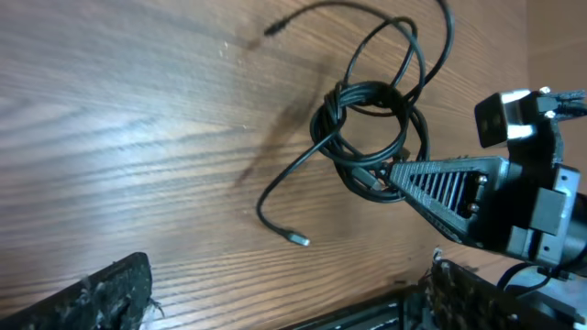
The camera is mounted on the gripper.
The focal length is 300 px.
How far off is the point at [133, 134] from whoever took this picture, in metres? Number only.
0.23

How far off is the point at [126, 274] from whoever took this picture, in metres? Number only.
0.08

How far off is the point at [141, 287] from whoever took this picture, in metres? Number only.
0.09

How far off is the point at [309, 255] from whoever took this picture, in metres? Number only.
0.34

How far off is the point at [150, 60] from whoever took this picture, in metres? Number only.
0.24

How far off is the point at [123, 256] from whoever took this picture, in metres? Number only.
0.23

